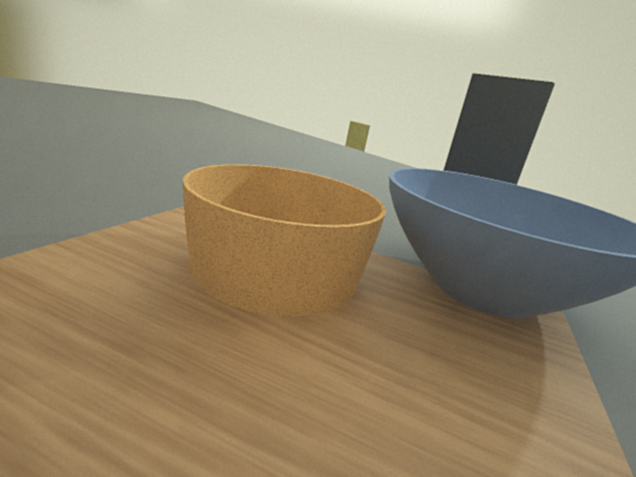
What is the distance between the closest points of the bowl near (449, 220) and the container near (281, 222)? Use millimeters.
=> 10
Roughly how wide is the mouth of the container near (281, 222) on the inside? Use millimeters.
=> 124
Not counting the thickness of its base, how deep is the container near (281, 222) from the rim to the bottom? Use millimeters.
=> 56
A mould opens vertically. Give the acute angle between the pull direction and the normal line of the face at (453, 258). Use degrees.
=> 55
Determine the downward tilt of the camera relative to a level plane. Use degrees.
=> 21
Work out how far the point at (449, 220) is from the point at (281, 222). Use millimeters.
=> 95
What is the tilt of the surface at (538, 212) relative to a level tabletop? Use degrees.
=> 63
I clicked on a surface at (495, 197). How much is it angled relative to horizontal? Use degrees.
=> 64
